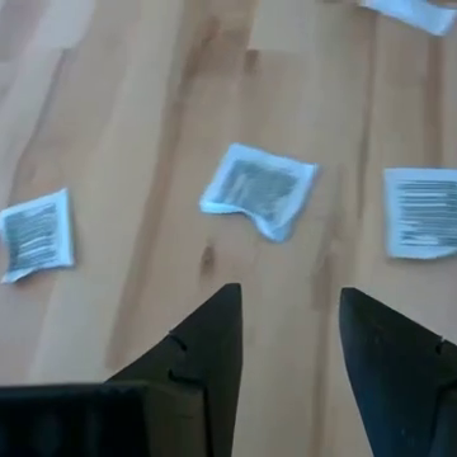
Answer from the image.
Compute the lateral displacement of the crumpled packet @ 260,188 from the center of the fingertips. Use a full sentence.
The side offset from the fingertips to the crumpled packet @ 260,188 works out to 9 mm left.
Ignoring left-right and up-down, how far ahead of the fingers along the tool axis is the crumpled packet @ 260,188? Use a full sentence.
The remaining forward travel before the fingers are even with the crumpled packet @ 260,188 is 146 mm.
